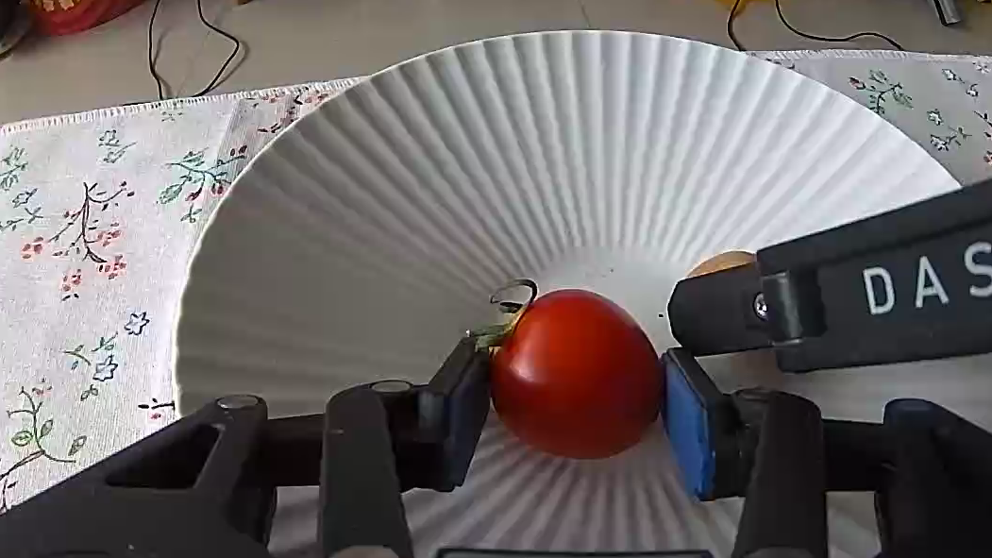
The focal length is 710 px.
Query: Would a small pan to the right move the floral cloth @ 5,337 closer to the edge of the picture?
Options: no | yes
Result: yes
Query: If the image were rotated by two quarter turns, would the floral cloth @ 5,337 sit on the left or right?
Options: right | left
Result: right
